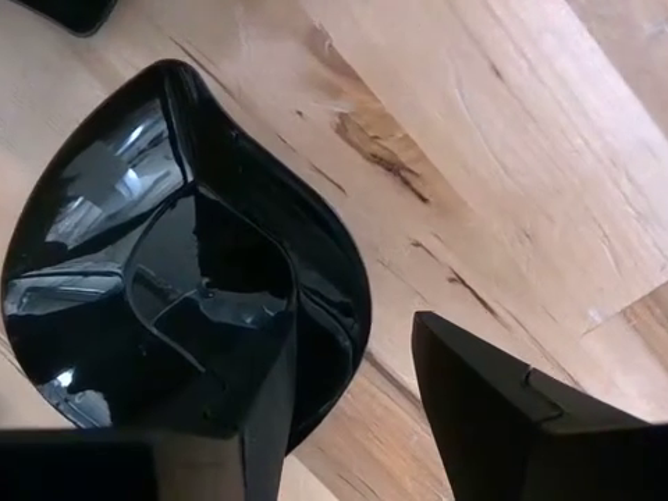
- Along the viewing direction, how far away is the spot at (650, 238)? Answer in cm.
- Depth: 11.4 cm.
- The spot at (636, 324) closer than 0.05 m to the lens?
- No
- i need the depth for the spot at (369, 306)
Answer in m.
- 0.118 m, roughly.
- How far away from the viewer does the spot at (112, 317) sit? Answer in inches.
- Close to 4.2 in.
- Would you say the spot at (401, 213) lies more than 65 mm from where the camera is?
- Yes
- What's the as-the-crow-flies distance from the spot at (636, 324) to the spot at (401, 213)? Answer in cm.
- approx 6.9 cm
